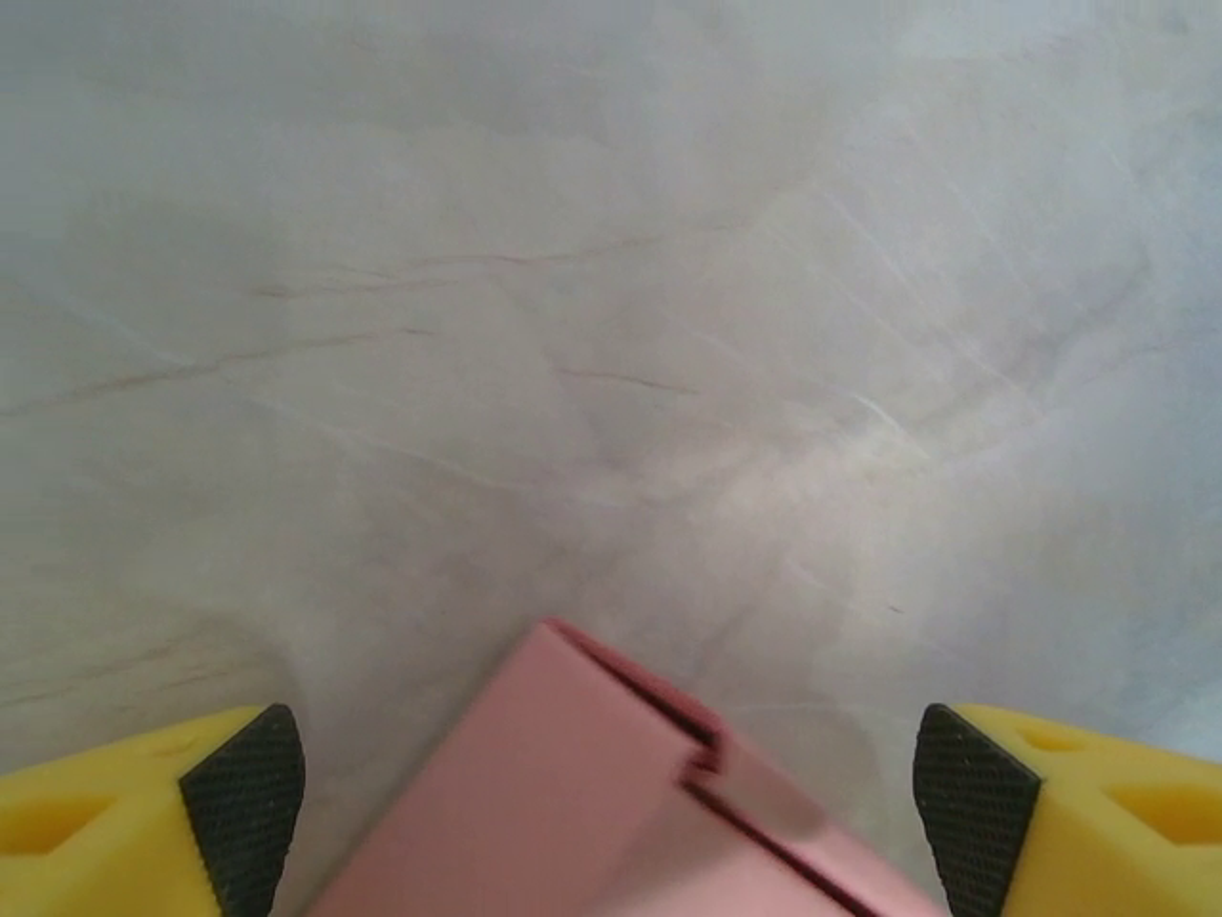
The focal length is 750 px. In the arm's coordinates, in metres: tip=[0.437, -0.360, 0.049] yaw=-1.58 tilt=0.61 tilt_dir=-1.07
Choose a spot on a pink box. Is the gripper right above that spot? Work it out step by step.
Pink box: at (510, 830)
Going straight down, the gripper lands at: (554, 699)
Error right in the picture ~ -0.011 m
Error up in the picture ~ -0.011 m
Picture right, in the arm's axes = (cos(yaw), sin(yaw)) = (cos(-1.58), sin(-1.58)) = (-0.009, -1.000)
Picture up, in the arm's axes = (-sin(yaw), cos(yaw)) = (1.000, -0.009)
Move = error right * picture right + error up * picture up = -0.011 * (-0.009, -1.000) + (-0.011) * (1.000, -0.009) = (-0.011, 0.011) m
Goal = tip + move = (0.437, -0.360) + (-0.011, 0.011) = (0.426, -0.349) m
Length of the move = sqrt((-0.011)**2 + 0.011**2) = 0.016 m
Lined up (within 0.02 m)? 0.016 < 0.02, so yes
